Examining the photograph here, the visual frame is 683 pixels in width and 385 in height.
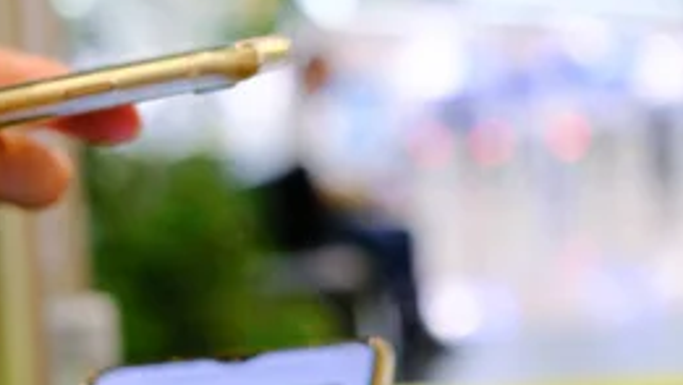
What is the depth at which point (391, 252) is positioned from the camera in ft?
24.1

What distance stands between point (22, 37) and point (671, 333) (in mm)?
5754

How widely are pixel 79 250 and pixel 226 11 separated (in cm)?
451

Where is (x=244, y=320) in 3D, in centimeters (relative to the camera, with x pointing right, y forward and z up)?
(-27, 454, -35)

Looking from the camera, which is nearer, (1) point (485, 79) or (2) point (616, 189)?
(2) point (616, 189)

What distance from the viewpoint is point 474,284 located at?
1201cm

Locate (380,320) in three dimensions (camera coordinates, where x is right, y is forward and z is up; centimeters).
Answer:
(17, 705, -55)

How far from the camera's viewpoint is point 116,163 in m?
4.54

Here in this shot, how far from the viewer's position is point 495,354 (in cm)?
780

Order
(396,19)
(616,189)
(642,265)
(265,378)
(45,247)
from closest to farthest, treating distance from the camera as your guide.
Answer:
(265,378) < (45,247) < (642,265) < (616,189) < (396,19)

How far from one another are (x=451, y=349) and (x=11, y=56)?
667cm

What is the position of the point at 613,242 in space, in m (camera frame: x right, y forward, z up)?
(2.39, 14.29, -0.44)

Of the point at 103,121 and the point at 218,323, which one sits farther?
the point at 218,323

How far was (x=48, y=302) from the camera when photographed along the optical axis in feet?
9.45

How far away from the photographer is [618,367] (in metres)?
6.95

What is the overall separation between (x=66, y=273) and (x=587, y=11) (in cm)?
1883

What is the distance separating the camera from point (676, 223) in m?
15.2

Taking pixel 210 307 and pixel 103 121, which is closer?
pixel 103 121

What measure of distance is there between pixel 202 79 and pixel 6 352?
6.56 feet

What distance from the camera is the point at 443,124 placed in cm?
1900

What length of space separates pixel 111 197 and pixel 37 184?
10.9ft

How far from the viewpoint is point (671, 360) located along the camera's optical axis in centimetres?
706

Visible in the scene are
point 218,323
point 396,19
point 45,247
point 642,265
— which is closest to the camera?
point 45,247
